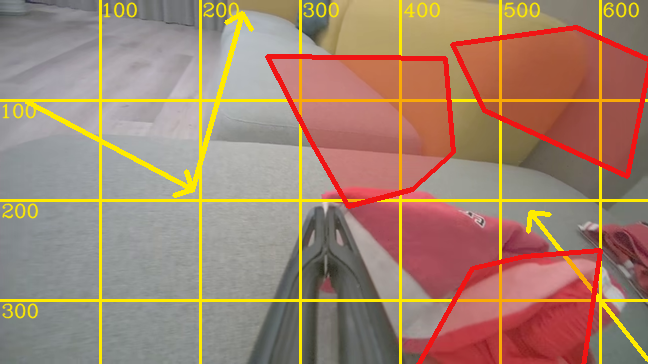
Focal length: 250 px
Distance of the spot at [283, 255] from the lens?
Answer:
Its depth is about 21.8 centimeters.
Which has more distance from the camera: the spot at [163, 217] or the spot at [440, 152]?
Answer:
The spot at [440, 152], it's more distant.
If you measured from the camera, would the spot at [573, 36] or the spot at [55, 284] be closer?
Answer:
The spot at [55, 284] is closer to the camera.
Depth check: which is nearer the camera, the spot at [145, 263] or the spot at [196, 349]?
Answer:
The spot at [196, 349] is nearer the lens.
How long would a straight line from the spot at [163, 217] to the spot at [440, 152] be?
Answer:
Approximately 67.8 centimeters.
